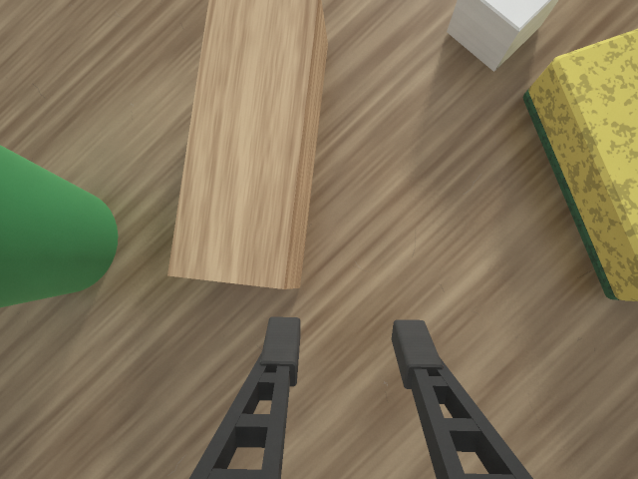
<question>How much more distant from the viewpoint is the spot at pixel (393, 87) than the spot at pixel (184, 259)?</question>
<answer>4.1 cm</answer>
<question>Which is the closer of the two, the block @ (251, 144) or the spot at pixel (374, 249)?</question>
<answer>The block @ (251, 144)</answer>
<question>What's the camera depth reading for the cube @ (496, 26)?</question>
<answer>17.6 cm</answer>
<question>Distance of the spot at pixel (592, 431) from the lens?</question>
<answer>17.7 cm</answer>
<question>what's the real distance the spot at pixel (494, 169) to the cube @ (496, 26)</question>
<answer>6.6 cm</answer>
